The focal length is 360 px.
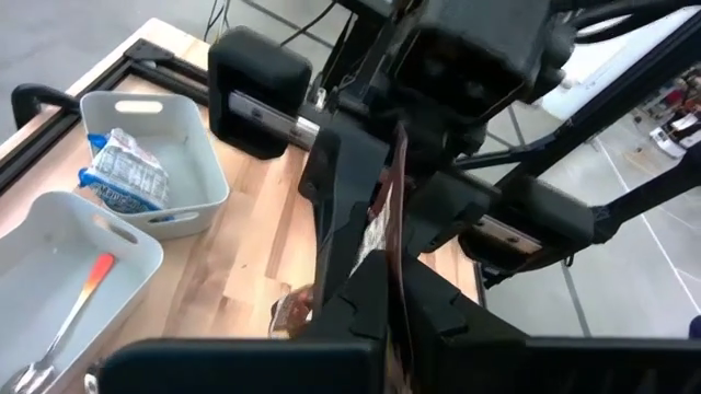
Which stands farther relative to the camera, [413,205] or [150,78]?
[150,78]

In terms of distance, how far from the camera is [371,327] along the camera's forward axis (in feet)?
0.20

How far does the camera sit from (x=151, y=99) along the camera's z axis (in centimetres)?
50.0

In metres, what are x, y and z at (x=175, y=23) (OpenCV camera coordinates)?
(-1.045, -1.042, 2.069)

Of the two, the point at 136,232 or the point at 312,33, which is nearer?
the point at 136,232

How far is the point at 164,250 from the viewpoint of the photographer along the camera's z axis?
46.0 cm

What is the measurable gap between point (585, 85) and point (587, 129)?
12.485 ft

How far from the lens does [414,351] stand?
0.07m

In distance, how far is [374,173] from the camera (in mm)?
144

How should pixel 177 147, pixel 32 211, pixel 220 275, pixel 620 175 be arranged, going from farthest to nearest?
pixel 620 175
pixel 177 147
pixel 220 275
pixel 32 211

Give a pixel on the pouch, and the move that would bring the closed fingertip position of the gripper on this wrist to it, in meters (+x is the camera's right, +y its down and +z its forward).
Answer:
[393,234], offset (0.001, -0.009, -0.010)

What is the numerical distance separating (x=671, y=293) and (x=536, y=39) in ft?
13.16

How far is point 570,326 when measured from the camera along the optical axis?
2.11m

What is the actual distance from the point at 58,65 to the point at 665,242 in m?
4.77

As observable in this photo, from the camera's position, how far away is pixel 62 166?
0.46 meters

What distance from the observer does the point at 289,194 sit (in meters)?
0.61

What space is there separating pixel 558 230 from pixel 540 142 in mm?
565

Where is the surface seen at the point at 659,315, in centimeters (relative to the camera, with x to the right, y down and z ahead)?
(235.9, 88.9, 270.2)
